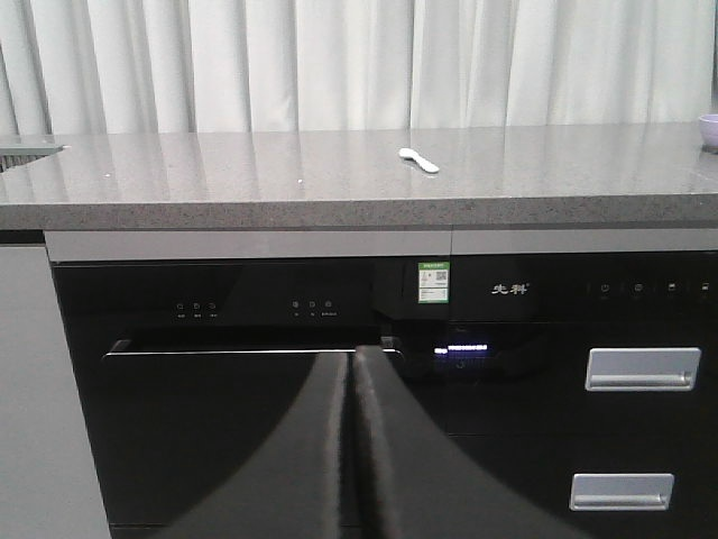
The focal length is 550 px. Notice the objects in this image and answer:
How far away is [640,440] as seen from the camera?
90.0 cm

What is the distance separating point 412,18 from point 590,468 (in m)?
0.982

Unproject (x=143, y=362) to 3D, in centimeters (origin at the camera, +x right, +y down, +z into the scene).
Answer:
(-30.5, 17.5, 85.4)

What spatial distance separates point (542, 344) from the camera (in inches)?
33.28

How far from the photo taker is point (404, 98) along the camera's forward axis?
1340 mm

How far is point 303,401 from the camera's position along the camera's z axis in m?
0.094

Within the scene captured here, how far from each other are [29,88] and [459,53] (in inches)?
41.12

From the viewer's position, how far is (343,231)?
790 mm

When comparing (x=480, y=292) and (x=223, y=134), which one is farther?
(x=223, y=134)

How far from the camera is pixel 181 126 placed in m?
1.399

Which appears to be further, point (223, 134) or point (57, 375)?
point (223, 134)

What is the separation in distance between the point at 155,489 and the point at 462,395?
0.541 metres

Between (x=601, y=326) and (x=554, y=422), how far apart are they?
0.589 ft

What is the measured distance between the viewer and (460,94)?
133.6 cm

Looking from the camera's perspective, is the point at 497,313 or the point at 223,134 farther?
the point at 223,134

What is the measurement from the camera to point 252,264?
2.674ft

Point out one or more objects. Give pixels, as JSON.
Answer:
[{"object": "spoon", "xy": [421, 161]}]

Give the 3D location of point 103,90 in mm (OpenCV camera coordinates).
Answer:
(-588, -383, 1378)
